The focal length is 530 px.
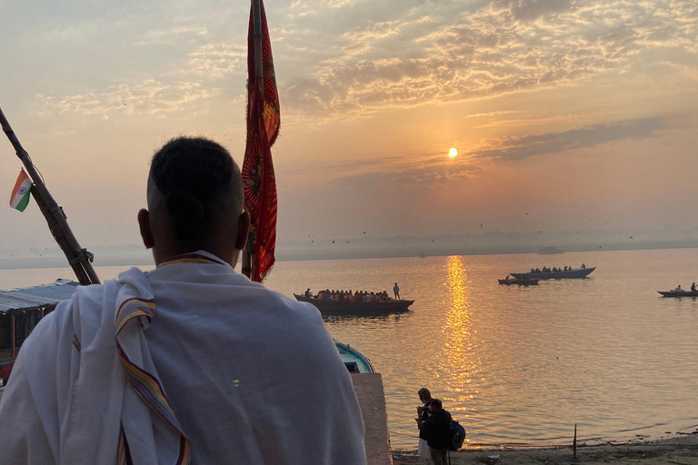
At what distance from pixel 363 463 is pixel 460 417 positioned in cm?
2037

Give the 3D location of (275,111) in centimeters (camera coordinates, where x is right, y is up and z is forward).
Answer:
(-53, 88, 385)

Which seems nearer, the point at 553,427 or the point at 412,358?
the point at 553,427

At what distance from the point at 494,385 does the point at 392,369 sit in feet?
18.7

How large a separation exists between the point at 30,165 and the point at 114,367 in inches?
127

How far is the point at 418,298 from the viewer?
247ft

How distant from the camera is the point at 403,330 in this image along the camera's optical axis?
145ft

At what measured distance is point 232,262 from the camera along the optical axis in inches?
57.7

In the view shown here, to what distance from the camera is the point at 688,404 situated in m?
22.0

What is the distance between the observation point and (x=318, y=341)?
4.17ft

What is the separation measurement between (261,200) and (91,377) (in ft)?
8.42

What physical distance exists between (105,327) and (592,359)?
116ft

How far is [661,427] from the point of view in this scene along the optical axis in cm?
1922

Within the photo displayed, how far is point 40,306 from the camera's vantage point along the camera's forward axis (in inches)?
745

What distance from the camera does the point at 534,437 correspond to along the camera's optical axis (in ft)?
58.7

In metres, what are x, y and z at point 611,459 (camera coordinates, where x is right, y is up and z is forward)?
(6.64, -5.74, 13.48)

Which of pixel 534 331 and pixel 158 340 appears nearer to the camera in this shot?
pixel 158 340

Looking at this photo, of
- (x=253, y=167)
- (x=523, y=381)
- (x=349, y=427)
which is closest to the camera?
(x=349, y=427)

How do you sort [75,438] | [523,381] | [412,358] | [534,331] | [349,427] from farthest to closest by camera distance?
[534,331] → [412,358] → [523,381] → [349,427] → [75,438]

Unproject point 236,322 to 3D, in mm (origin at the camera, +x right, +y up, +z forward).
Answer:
(-262, -211, 1240)

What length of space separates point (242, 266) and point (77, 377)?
2.26m

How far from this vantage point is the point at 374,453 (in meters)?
2.83

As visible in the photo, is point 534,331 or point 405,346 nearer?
point 405,346
